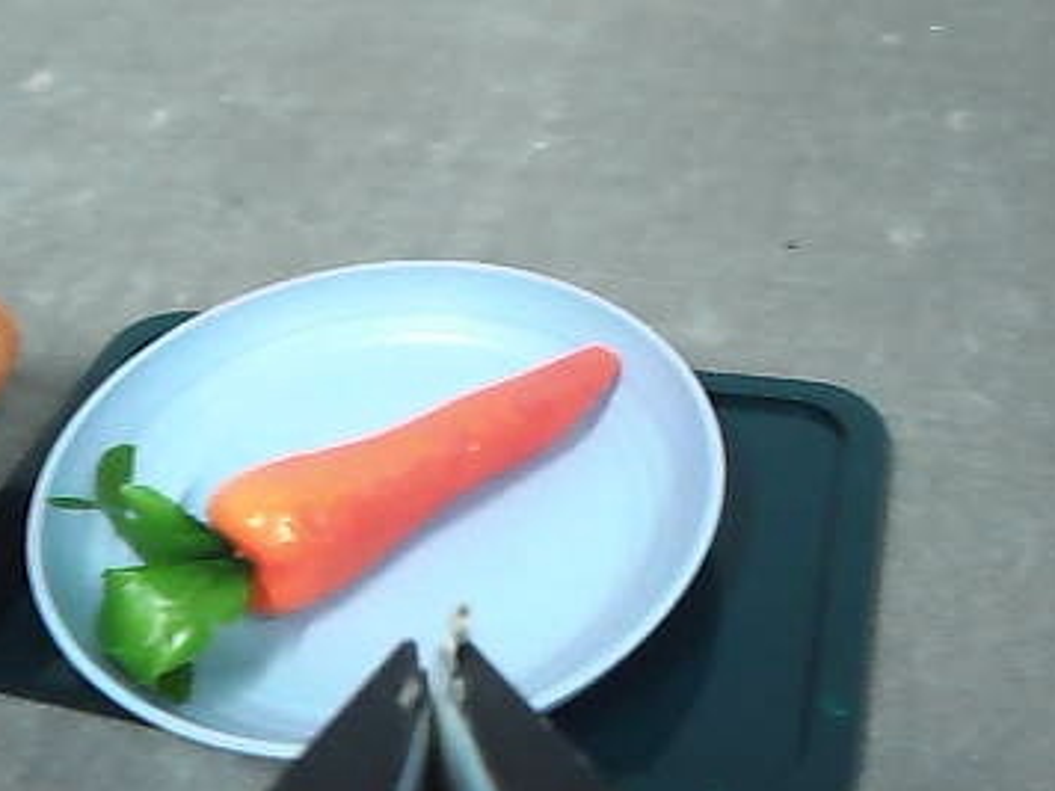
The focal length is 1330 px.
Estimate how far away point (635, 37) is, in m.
0.62
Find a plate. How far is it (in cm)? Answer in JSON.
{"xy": [576, 549], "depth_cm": 38.0}
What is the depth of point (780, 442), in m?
0.41
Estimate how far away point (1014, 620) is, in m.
0.36
